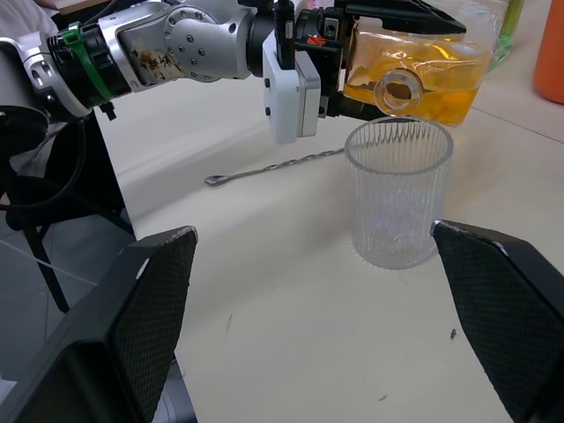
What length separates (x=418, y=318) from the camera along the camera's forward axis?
231 mm

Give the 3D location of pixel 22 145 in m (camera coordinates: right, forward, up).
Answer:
(-0.201, 0.264, 0.048)

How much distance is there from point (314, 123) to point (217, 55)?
9.5cm

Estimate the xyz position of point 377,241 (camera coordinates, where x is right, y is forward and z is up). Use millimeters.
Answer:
(68, 248, -24)

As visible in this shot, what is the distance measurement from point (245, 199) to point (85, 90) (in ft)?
0.540

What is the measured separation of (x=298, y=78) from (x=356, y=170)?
0.066 m

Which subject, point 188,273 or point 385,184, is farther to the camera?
point 385,184

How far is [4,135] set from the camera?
0.250m

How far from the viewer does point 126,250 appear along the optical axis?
0.079 m

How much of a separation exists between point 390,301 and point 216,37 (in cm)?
22.3

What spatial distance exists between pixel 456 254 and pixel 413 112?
0.160m

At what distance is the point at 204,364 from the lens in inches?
9.15

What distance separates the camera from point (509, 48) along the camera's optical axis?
46.5cm

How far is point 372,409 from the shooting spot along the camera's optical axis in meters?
0.197

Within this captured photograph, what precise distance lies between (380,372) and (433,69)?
0.186m

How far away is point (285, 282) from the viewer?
0.883 feet

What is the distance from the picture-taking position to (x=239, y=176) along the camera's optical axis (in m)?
0.375

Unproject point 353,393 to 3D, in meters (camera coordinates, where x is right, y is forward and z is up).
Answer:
(0.042, 0.204, -0.110)

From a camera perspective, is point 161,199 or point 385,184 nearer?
point 385,184

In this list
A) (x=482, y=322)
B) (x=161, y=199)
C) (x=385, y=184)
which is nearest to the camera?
(x=482, y=322)

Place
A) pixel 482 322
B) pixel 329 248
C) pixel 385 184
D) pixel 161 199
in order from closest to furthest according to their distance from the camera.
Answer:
1. pixel 482 322
2. pixel 385 184
3. pixel 329 248
4. pixel 161 199

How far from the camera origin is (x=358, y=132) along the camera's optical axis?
0.767 ft

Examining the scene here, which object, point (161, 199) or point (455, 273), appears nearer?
point (455, 273)
